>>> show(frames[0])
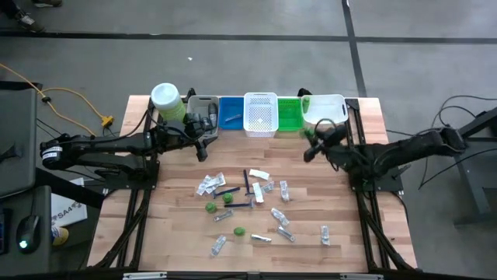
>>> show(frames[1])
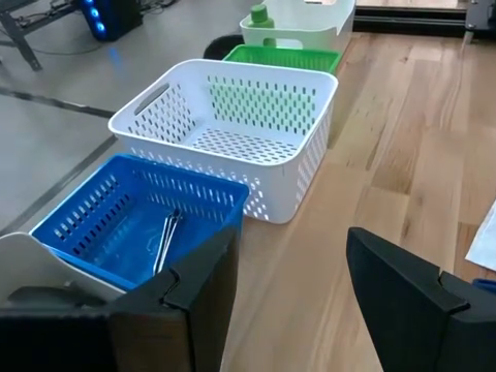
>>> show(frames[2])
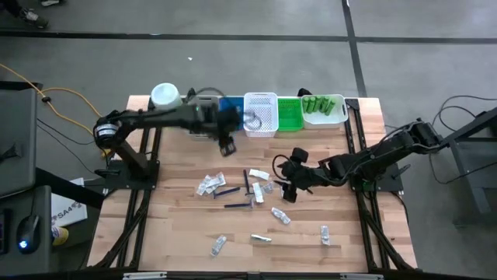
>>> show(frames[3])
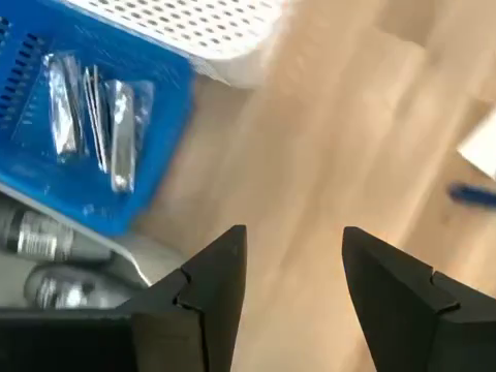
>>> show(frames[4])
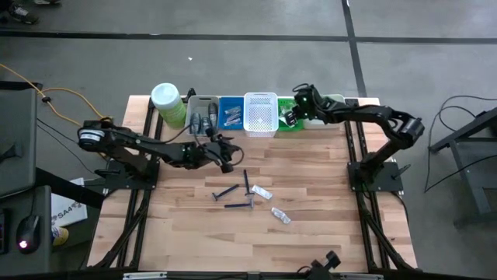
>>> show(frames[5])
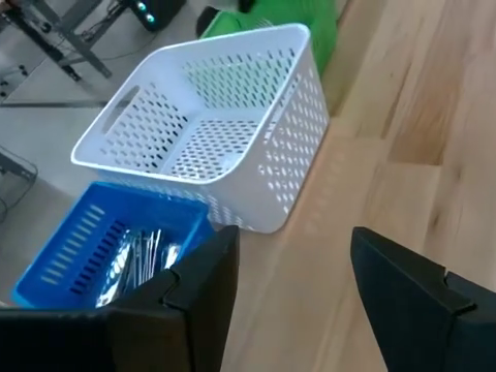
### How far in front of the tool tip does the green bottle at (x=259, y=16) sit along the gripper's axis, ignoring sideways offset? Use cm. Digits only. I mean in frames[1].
42

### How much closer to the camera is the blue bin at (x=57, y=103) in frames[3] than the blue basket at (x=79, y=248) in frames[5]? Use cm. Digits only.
5

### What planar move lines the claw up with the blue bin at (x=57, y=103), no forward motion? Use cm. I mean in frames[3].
left 17; up 3

